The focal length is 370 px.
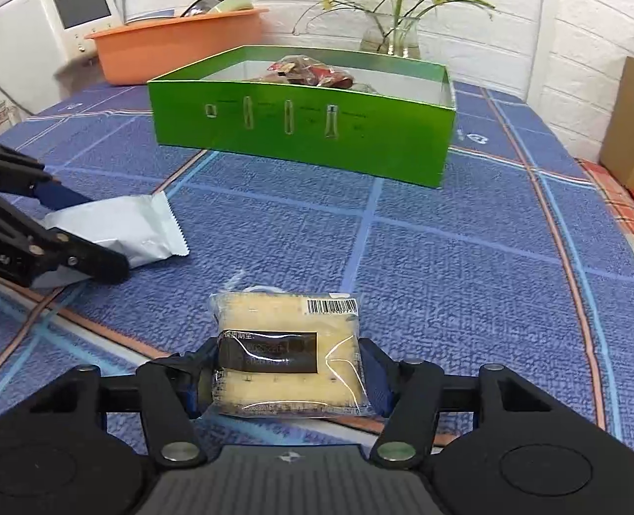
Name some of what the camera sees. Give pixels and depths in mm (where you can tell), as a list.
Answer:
- white packet [127, 230]: 202 mm
- orange basin [181, 45]: 487 mm
- white appliance [43, 38]: 530 mm
- clear-wrapped cracker packet [290, 324]
- open green box [305, 127]: 283 mm

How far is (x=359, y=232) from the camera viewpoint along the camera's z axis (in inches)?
9.33

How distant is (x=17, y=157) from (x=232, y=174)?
0.173 meters

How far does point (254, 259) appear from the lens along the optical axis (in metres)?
0.214

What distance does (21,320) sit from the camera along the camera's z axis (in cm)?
16.4

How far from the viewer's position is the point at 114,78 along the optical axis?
562 mm

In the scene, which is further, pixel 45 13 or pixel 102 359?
pixel 45 13

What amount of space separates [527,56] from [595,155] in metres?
0.271

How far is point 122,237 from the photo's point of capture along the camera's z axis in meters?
0.195

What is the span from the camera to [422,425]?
0.065m

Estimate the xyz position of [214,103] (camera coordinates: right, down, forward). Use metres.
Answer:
(-0.087, -0.134, 0.292)

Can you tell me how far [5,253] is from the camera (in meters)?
0.116

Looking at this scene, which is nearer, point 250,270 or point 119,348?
point 119,348

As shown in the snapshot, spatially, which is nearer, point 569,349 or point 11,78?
point 569,349

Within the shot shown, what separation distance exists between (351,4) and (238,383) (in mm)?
626

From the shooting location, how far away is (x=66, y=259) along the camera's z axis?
153 millimetres

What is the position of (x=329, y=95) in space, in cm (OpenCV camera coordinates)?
(1.1, -12.2, 26.0)

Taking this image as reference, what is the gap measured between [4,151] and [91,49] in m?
0.665
